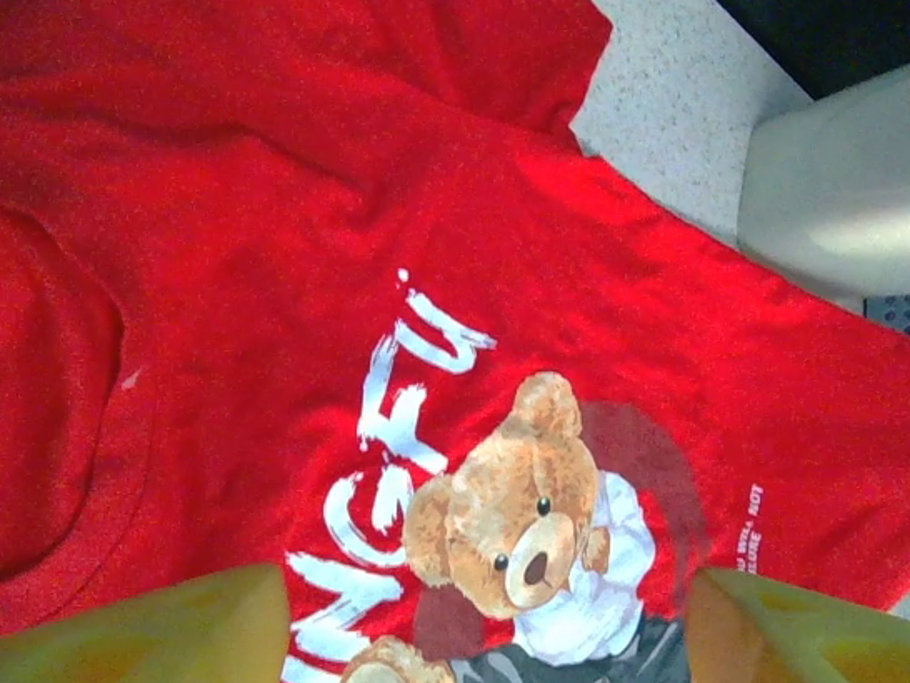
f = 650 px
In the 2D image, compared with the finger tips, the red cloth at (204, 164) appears higher.
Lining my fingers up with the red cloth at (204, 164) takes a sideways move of 11 centimetres to the left.
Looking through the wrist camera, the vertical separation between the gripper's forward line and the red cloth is 3 centimetres up.
